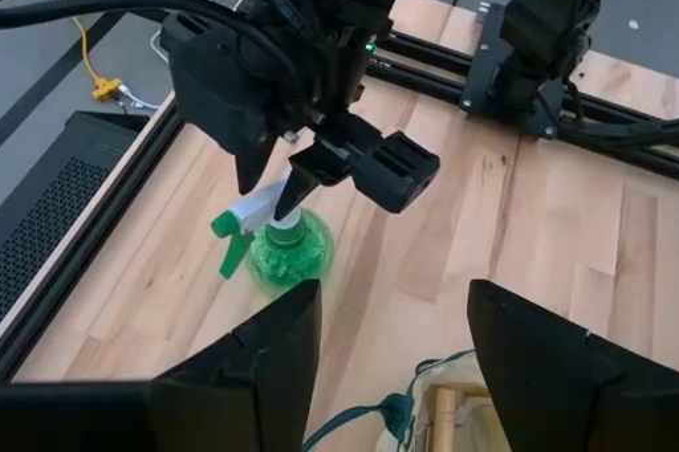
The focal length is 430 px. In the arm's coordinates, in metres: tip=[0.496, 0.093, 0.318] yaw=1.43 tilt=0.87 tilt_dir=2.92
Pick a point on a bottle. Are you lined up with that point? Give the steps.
Bottle: pixel (279, 245)
Spot straight below the gripper: (347, 405)
Offset right in the image ~ -0.057 m
Offset up in the image ~ 0.130 m
Image right, in the arm's axes = (cos(yaw), sin(yaw)) = (cos(1.43), sin(1.43)) = (0.140, 0.990)
Image up, in the arm's axes = (-sin(yaw), cos(yaw)) = (-0.990, 0.140)
Move = offset right * image right + offset up * image up = -0.057 * (0.140, 0.990) + 0.130 * (-0.990, 0.140) = (-0.137, -0.038) m
Goal = tip + move = (0.496, 0.093) + (-0.137, -0.038) = (0.359, 0.055) m
Length of the move = sqrt((-0.137)**2 + (-0.038)**2) = 0.142 m
Lined up (within 0.02 m)? 0.142 >= 0.02, so no
